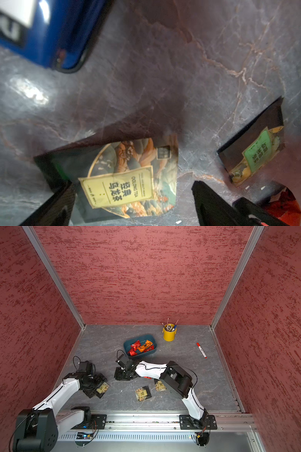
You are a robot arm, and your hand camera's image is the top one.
* **the tan-label pouch at [117, 178] left or right of hand:** left
